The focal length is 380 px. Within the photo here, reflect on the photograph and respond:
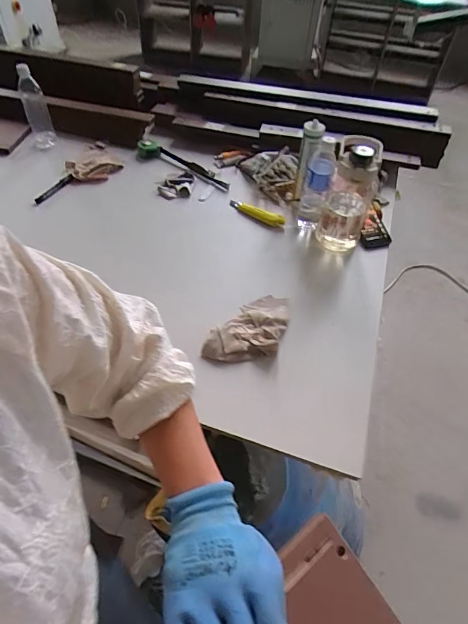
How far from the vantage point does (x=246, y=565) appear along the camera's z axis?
30.0 cm

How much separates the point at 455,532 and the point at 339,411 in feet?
3.419

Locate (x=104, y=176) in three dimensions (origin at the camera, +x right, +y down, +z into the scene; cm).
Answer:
(-39.0, -40.8, 114.7)

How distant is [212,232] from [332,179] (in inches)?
14.17

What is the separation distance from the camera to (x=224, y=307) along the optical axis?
3.893ft

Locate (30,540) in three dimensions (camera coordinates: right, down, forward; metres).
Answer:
(-0.133, 0.149, 0.249)

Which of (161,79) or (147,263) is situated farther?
(161,79)

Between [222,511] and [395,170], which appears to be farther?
[395,170]

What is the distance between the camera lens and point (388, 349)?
1.714 metres

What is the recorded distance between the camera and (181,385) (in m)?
0.396

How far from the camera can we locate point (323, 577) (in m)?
0.329

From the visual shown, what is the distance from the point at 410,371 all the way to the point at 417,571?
2.471ft

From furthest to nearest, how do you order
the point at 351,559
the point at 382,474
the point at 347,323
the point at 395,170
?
the point at 382,474
the point at 395,170
the point at 347,323
the point at 351,559

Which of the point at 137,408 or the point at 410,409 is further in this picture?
the point at 410,409

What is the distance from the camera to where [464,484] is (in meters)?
1.382

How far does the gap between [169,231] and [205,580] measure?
0.980 meters

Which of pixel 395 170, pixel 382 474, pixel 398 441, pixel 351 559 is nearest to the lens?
pixel 351 559

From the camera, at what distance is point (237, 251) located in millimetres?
1069

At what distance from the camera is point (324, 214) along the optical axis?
95.5cm

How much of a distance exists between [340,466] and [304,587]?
0.301 m

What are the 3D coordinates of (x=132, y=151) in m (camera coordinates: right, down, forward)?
(-0.325, -0.514, 1.224)

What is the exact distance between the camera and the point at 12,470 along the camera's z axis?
0.242 metres

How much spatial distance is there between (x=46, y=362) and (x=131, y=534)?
1148mm
